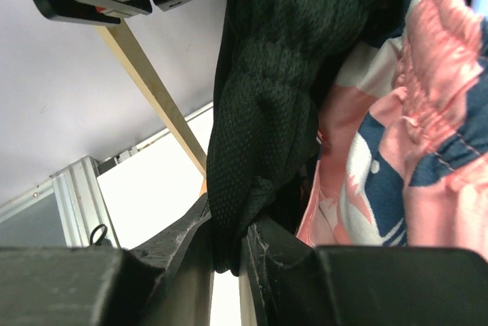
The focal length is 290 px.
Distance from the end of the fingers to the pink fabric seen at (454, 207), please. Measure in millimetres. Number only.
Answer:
95
